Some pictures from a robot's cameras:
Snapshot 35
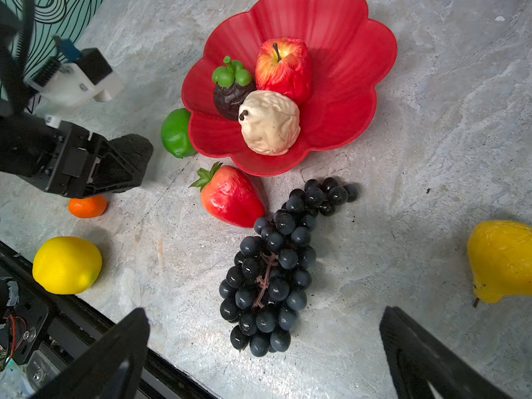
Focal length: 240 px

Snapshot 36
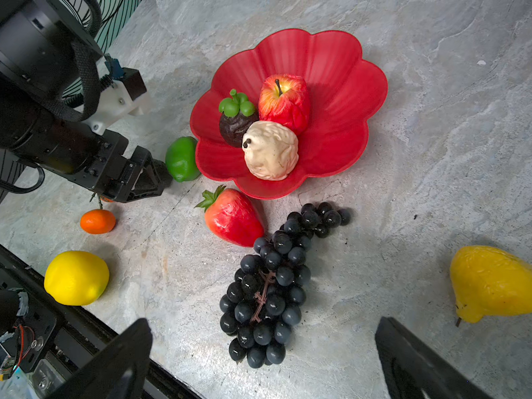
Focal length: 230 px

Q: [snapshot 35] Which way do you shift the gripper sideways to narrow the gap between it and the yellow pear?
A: Right.
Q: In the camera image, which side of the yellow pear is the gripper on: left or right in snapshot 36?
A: Left.
